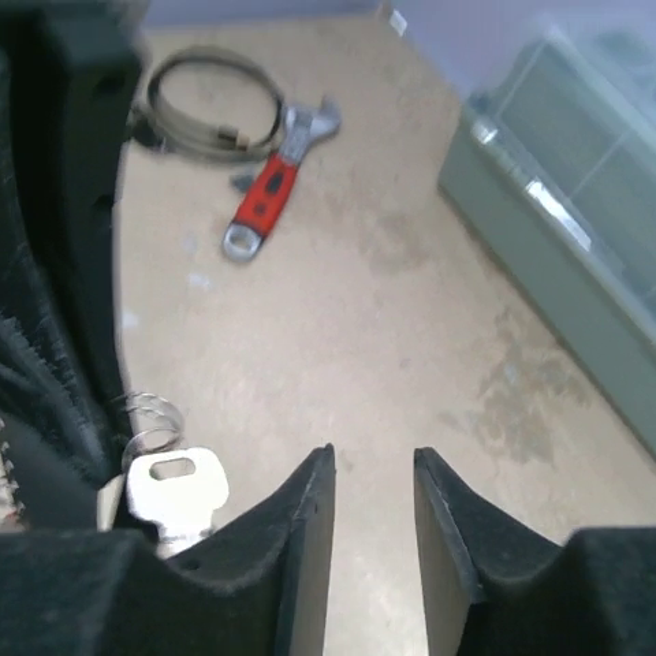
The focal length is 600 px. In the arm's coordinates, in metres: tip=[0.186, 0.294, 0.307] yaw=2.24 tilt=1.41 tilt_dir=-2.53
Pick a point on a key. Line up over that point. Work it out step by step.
Key: pixel (176, 494)
Spot straight below the gripper: (232, 618)
Gap right in the image ≈ -0.045 m
Gap up in the image ≈ -0.005 m, ignoring height (the point only appears above the landing spot because of the viewpoint)
Image right, in the arm's axes = (cos(yaw), sin(yaw)) = (cos(2.24), sin(2.24)) = (-0.620, 0.784)
Image up, in the arm's axes = (-sin(yaw), cos(yaw)) = (-0.784, -0.620)
Move = gap right × image right + gap up × image up = -0.045 × (-0.620, 0.784) + (-0.005) × (-0.784, -0.620) = (0.032, -0.032) m
New position = tip + move = (0.186, 0.294) + (0.032, -0.032) = (0.218, 0.262) m
Distance to move = √(0.032² + (-0.032)²) = 0.045 m
Lined up already (within 0.02 m)? 0.045 ≥ 0.02, so no
